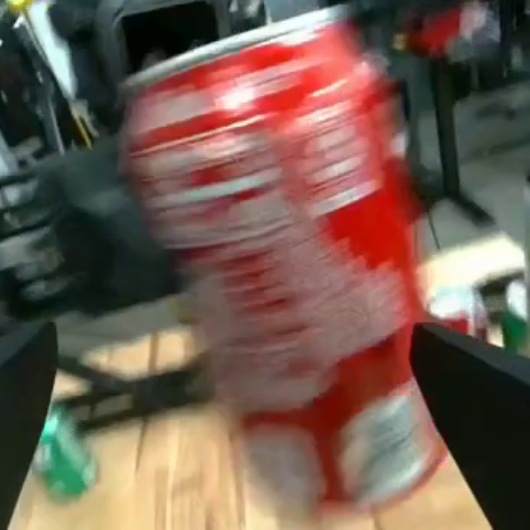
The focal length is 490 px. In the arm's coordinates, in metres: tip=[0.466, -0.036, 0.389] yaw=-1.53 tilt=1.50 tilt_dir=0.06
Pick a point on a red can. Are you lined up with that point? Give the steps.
Red can: pixel (271, 184)
Spot straight below the gripper: (276, 424)
Gap right in the image ~ 0.014 m
Gap up in the image ~ 0.012 m
Image right, in the arm's axes = (cos(yaw), sin(yaw)) = (cos(-1.53), sin(-1.53)) = (0.041, -0.999)
Image up, in the arm's axes = (-sin(yaw), cos(yaw)) = (0.999, 0.041)
Move = gap right * image right + gap up * image up = 0.014 * (0.041, -0.999) + 0.012 * (0.999, 0.041) = (0.013, -0.013) m
Goal = tip + move = (0.466, -0.036) + (0.013, -0.013) = (0.479, -0.049) m
Distance to move = sqrt(0.013**2 + (-0.013)**2) = 0.018 m
Lined up (within 0.02 m)? 0.018 < 0.02, so yes
